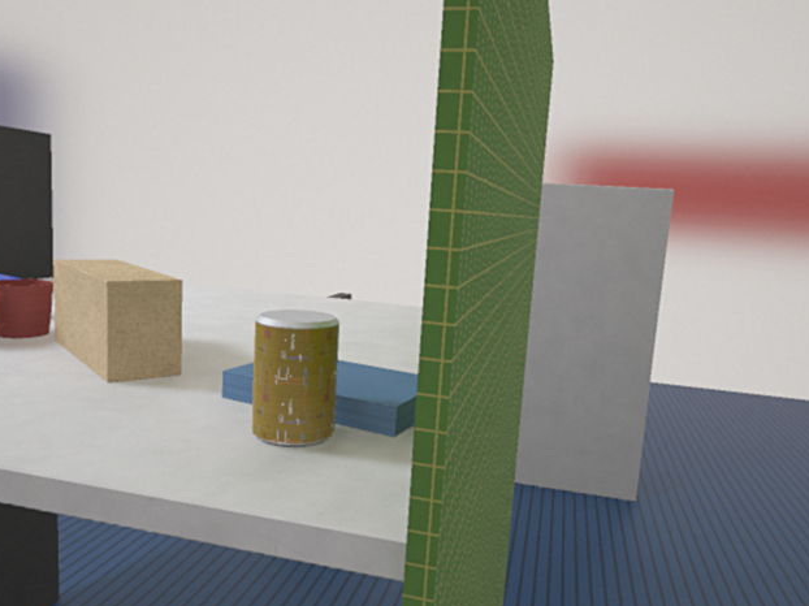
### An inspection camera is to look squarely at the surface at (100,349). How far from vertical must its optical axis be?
90 degrees

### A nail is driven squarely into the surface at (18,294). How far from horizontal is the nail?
2 degrees

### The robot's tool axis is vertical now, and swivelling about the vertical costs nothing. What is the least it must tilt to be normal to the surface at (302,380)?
90 degrees

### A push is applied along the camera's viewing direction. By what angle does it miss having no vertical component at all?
8 degrees

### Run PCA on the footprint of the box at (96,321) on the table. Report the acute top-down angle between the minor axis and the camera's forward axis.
50 degrees

